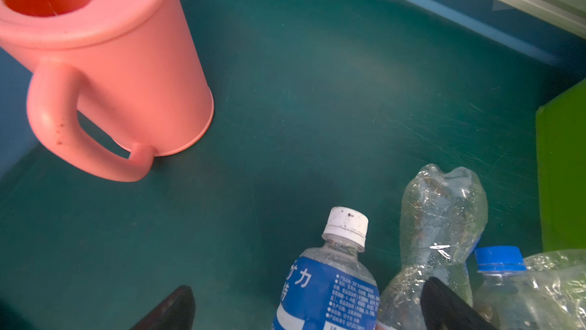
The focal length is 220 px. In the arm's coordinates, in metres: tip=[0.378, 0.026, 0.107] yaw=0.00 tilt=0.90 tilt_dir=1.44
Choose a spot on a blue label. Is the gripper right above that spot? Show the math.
Blue label: pixel (329, 304)
Spot straight below the gripper: (288, 281)
Gap right in the image ≈ 0.022 m
Gap up in the image ≈ -0.010 m
Image right, in the arm's axes = (cos(yaw), sin(yaw)) = (cos(0.00), sin(0.00)) = (1.000, 0.000)
Image up, in the arm's axes = (-sin(yaw), cos(yaw)) = (0.000, 1.000)
Move = gap right · image right + gap up · image up = 0.022 · (1.000, 0.000) + (-0.010) · (0.000, 1.000) = (0.022, -0.010) m
Target = tip + move = (0.378, 0.026) + (0.022, -0.010) = (0.400, 0.016) m
Length of the move = √(0.022² + (-0.010)²) = 0.024 m
Lined up (within 0.02 m)? 0.024 ≥ 0.02, so no
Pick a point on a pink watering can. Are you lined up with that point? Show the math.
Pink watering can: pixel (86, 18)
Spot straight below the gripper: (288, 281)
Gap right in the image ≈ -0.102 m
Gap up in the image ≈ 0.104 m
Image right, in the arm's axes = (cos(yaw), sin(yaw)) = (cos(0.00), sin(0.00)) = (1.000, 0.000)
Image up, in the arm's axes = (-sin(yaw), cos(yaw)) = (0.000, 1.000)
Move = gap right · image right + gap up · image up = -0.102 · (1.000, 0.000) + 0.104 · (0.000, 1.000) = (-0.102, 0.104) m
Target = tip + move = (0.378, 0.026) + (-0.102, 0.104) = (0.276, 0.130) m
Length of the move = √((-0.102)² + 0.104²) = 0.146 m
Lined up (within 0.02 m)? 0.146 ≥ 0.02, so no
